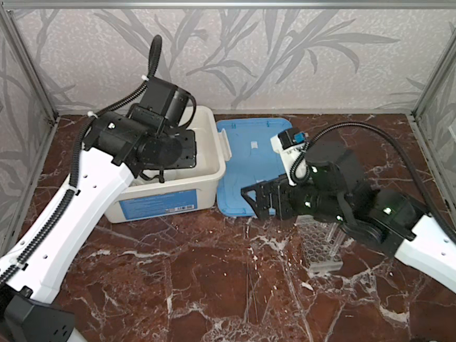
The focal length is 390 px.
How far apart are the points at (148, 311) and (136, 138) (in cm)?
52.3
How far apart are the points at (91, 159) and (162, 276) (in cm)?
50.9
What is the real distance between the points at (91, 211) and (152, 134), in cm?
12.5
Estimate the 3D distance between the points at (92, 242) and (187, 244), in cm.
23.8
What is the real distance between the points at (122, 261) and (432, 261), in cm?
67.8
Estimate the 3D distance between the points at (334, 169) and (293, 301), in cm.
46.4
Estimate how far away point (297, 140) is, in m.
0.64
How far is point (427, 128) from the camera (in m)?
1.25
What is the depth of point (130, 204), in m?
0.91
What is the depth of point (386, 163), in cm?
111.8
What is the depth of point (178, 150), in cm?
65.0
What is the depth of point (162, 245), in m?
0.95
